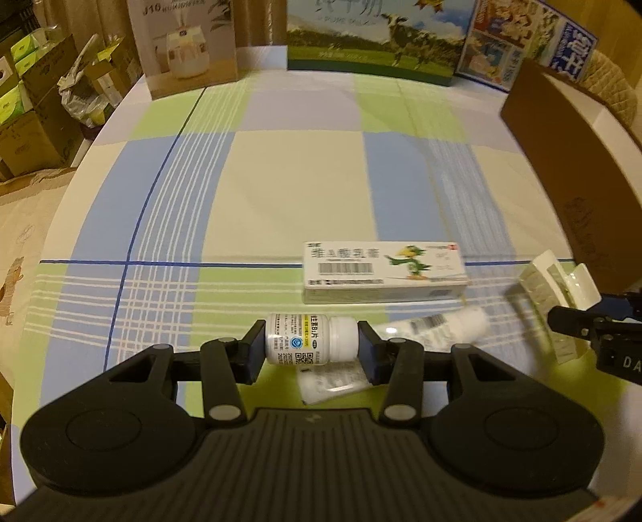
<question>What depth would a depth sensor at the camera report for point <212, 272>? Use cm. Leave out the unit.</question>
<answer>22.7</answer>
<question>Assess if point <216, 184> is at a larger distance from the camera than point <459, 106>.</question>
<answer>No</answer>
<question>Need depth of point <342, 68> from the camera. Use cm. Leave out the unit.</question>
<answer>39.5</answer>
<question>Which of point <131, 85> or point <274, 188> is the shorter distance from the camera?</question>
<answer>point <274, 188></answer>
